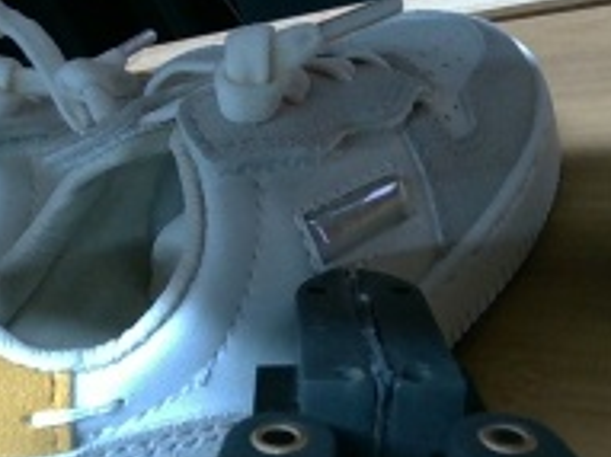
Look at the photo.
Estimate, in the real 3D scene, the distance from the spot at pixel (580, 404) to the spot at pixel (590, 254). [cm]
Approx. 3.6 centimetres.
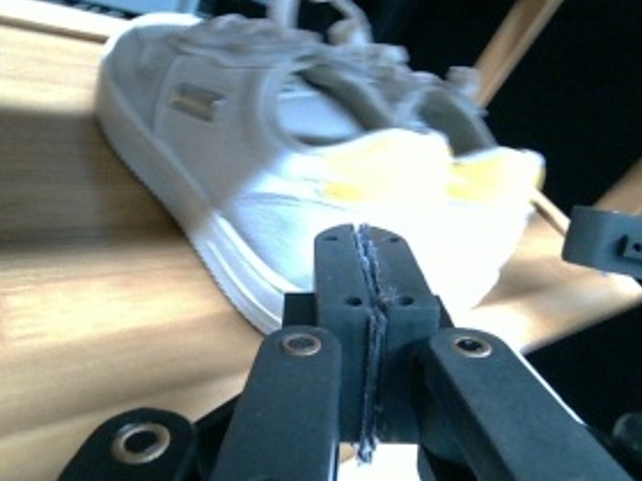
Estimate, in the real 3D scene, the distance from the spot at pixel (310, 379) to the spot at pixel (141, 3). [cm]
Approx. 195.7 centimetres.
